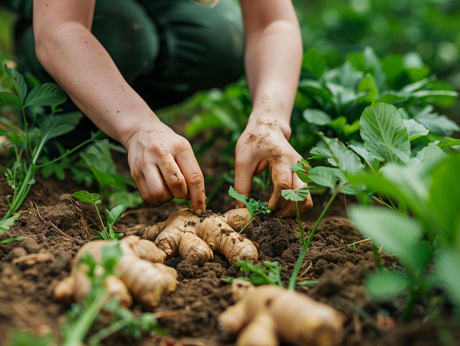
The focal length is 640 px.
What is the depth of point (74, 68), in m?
0.825
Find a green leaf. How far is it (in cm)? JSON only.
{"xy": [390, 233], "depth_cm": 57.9}
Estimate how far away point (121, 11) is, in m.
1.057
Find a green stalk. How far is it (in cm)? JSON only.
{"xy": [310, 237], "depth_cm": 71.0}
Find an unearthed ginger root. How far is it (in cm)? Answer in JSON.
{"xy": [130, 274], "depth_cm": 64.8}
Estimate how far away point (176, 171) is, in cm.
76.7
